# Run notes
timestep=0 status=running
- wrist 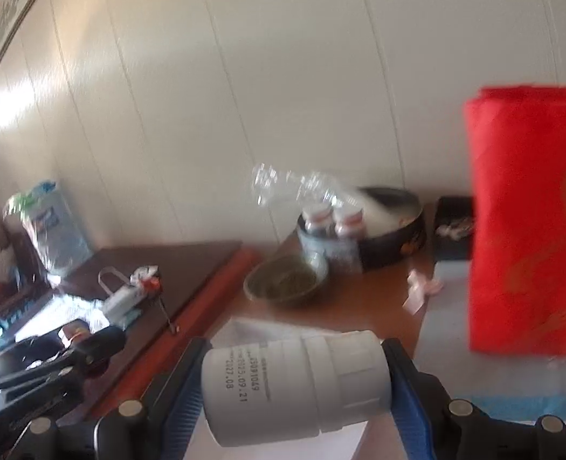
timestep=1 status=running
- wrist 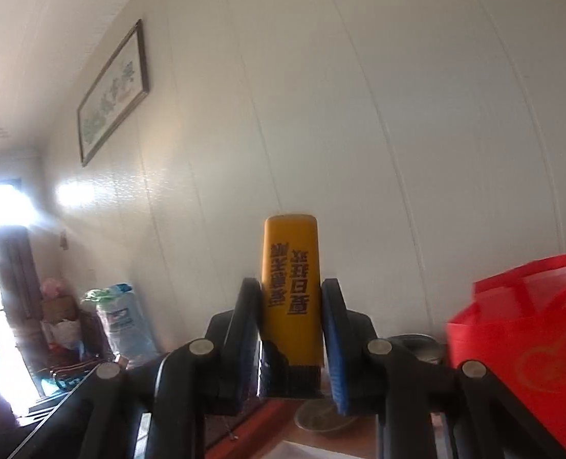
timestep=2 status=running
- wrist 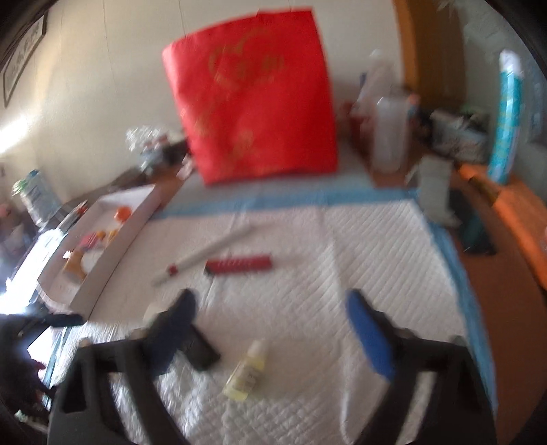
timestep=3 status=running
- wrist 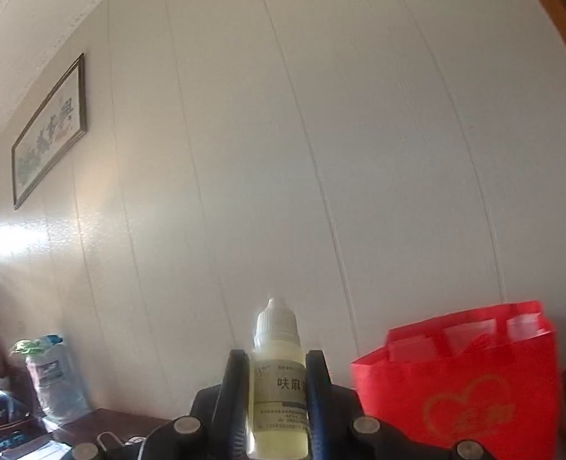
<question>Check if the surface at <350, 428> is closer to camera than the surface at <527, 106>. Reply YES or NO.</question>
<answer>YES</answer>
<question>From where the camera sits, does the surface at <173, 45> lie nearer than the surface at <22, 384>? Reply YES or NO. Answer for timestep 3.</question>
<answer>YES</answer>
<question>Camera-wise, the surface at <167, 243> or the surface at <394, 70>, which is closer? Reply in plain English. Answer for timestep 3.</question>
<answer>It looks like the surface at <394, 70> is nearer.</answer>
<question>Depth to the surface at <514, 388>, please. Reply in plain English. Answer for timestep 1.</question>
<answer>It's about 0.267 m away.</answer>
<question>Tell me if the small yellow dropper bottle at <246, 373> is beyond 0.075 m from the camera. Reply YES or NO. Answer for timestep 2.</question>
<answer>YES</answer>
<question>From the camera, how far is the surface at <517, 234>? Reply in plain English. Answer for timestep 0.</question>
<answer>Its depth is about 0.251 m.</answer>
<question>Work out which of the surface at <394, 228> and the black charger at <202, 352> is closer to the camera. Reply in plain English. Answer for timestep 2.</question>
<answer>The black charger at <202, 352> is the nearer one.</answer>
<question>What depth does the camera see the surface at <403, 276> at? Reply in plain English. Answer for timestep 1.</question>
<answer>0.803 m.</answer>
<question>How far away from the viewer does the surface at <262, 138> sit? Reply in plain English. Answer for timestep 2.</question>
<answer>Around 0.312 m.</answer>
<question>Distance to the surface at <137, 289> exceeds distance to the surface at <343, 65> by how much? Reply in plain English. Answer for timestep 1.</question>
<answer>By about 0.925 m.</answer>
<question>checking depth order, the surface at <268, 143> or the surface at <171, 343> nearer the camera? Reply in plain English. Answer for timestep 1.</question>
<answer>It looks like the surface at <268, 143> is nearer.</answer>
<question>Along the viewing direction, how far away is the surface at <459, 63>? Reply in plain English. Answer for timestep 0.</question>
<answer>0.556 m or so.</answer>
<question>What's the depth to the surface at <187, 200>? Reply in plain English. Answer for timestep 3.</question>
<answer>Its depth is about 1.092 m.</answer>
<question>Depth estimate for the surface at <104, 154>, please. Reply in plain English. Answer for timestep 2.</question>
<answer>About 0.806 m.</answer>
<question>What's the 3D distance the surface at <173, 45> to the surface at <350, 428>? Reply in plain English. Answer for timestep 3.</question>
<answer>Roughly 1.369 m in a straight line.</answer>
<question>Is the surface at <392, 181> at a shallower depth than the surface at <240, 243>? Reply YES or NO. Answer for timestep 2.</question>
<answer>NO</answer>
